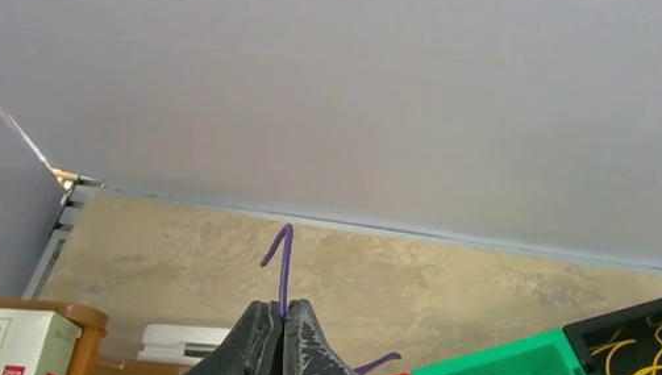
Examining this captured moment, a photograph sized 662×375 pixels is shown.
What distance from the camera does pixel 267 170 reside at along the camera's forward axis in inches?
21.17

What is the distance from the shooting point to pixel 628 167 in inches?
16.87

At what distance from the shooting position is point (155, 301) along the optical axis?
1.790 ft

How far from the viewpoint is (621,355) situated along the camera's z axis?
17.52 inches

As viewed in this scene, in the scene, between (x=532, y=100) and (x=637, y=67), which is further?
(x=532, y=100)

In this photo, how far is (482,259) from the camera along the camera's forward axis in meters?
0.548

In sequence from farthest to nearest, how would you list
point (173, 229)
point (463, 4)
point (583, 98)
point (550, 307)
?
point (173, 229) → point (550, 307) → point (583, 98) → point (463, 4)

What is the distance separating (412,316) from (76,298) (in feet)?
1.089

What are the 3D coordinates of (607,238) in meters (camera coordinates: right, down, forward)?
(0.250, 0.047, 0.515)

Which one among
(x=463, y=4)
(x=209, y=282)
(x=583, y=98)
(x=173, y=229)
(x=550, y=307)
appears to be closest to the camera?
(x=463, y=4)

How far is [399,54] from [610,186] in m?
0.207

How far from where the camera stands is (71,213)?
621 millimetres

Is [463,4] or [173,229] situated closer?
[463,4]

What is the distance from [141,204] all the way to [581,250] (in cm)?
45.2

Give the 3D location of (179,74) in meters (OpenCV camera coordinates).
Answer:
(-0.119, -0.088, 0.443)

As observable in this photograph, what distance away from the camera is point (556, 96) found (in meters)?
0.383

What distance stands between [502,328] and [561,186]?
14.0 centimetres

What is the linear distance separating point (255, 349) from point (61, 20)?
1.308 feet

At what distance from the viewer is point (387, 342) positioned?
0.509m

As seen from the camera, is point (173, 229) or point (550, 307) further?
point (173, 229)

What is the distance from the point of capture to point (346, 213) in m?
0.573

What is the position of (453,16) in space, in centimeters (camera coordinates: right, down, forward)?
(7.3, -10.2, 34.7)

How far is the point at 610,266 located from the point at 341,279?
253 mm
